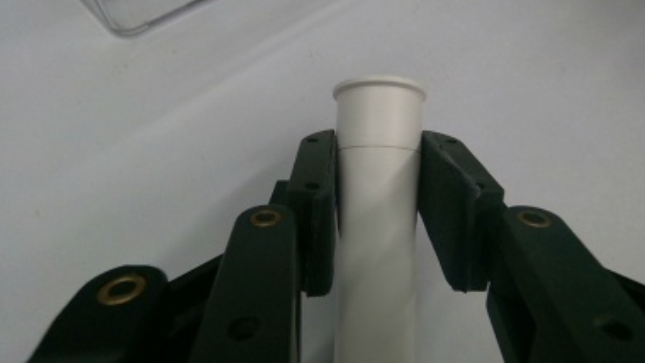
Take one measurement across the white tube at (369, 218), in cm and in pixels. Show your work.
Actual span ≈ 1.8 cm
Opposite edges: (342, 218), (415, 218)
Span in the image = 415 - 342 = 73 px
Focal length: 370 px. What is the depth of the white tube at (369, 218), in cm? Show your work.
Depth = focal length × actual span / span in the image = 370 × 1.8 / 73 = 9.1 cm
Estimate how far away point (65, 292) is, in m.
0.106
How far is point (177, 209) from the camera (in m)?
0.122
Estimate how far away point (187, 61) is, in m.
0.149
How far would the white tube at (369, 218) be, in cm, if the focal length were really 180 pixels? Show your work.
Depth = focal length × actual span / span in the image = 180 × 1.8 / 73 = 4.4 cm
